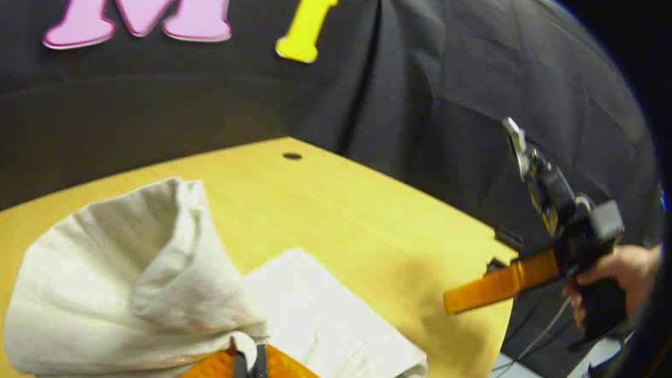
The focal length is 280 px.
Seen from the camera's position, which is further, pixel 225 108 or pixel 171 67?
pixel 225 108

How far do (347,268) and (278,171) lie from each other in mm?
336

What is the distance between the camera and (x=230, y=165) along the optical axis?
573mm

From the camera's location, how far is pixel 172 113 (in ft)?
1.509

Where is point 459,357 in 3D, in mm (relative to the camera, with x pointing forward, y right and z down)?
(235, 161, 200)

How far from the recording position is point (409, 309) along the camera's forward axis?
11.66 inches

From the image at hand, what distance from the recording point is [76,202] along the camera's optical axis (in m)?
0.322

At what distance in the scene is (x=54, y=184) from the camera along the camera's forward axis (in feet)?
1.012

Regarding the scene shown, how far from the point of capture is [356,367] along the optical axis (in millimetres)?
166

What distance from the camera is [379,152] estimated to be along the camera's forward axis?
3.560ft

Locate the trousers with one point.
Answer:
(116,296)

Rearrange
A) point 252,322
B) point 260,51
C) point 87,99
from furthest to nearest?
point 260,51 > point 87,99 > point 252,322

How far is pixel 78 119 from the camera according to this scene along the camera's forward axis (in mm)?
293

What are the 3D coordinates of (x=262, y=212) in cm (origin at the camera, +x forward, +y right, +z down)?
(43.5, -11.9, 4.3)

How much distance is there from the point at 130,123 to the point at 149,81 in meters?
0.098

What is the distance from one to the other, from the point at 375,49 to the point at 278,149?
0.648 m

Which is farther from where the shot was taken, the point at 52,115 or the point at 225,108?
the point at 225,108

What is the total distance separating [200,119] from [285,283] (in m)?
0.464
